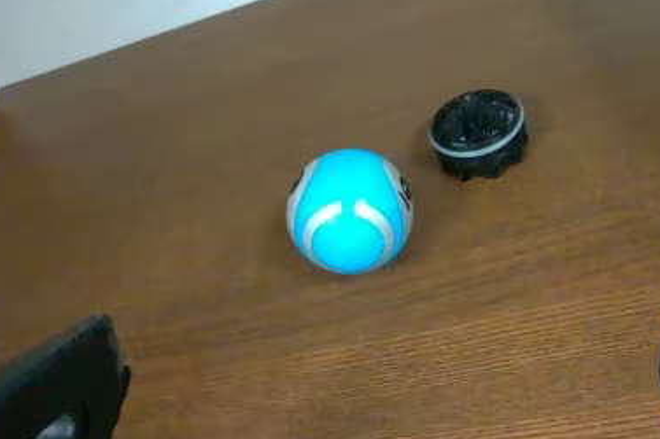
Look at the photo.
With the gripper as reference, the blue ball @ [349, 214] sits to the left.
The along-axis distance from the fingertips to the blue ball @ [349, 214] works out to 0.140 metres.
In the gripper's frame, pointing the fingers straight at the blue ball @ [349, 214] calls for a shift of 0.021 metres to the left and 0.066 metres down.
